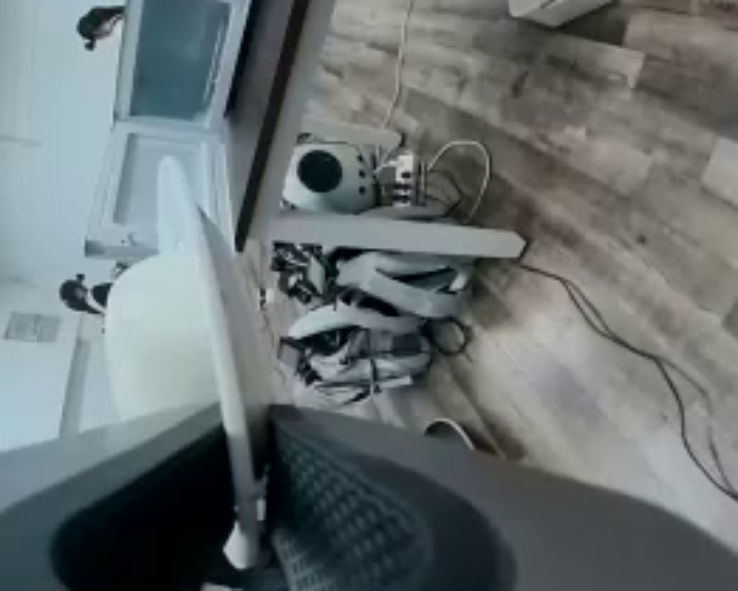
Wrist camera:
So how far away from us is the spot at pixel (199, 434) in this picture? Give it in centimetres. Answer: roughly 9.2cm
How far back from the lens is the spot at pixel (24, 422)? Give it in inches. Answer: roughly 117.7in
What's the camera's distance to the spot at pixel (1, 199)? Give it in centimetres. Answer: roughly 324.2cm
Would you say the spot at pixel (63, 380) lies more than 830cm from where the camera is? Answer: no
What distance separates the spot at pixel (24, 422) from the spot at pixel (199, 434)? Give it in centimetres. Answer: roughly 425.1cm
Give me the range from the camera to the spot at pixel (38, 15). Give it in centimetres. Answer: roughly 237.5cm
